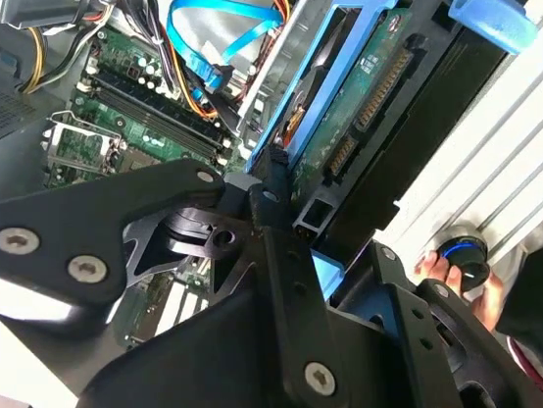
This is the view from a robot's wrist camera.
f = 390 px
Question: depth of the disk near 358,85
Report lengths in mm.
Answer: Somewhere near 117 mm.

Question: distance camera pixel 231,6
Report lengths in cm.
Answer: Somewhere near 26.0 cm.

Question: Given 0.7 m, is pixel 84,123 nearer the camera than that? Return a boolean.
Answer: True

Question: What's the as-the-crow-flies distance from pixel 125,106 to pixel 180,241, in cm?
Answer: Around 32.6 cm, point to point.

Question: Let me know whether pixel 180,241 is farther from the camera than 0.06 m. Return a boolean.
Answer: True

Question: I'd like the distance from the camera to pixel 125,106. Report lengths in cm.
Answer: Around 39.2 cm.

